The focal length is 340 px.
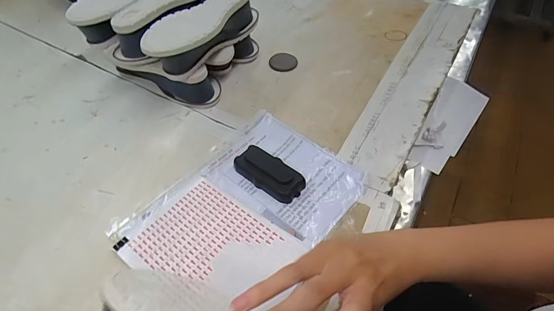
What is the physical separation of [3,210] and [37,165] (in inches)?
3.17

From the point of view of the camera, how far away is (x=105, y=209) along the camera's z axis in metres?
0.471

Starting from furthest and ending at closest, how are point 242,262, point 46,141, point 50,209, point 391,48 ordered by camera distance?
point 391,48 > point 46,141 > point 50,209 > point 242,262

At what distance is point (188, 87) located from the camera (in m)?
0.600

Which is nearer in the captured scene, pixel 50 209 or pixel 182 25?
pixel 50 209

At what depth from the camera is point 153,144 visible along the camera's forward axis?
0.556m

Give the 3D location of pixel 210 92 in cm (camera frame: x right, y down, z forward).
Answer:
(-12.0, -11.5, 61.5)

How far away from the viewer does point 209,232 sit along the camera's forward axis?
0.440 meters

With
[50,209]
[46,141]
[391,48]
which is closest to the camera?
[50,209]

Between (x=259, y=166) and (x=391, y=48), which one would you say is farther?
(x=391, y=48)

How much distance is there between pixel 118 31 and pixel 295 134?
0.331 m

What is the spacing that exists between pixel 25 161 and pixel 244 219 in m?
0.365

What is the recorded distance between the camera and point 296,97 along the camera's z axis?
617 mm

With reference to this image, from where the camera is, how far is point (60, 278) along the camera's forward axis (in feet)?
1.346

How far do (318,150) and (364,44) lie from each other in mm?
348

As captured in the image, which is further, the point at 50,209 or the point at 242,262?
the point at 50,209

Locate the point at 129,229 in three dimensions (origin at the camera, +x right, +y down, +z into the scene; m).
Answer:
(-0.194, 0.098, 0.446)

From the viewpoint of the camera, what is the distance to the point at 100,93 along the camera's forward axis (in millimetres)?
637

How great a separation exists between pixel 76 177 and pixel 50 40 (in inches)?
16.82

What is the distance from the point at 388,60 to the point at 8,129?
27.80 inches

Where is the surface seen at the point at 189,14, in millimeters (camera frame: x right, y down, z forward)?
(-146, -235, 563)

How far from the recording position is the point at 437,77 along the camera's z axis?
2.140 ft

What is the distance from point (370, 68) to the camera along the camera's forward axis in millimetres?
683
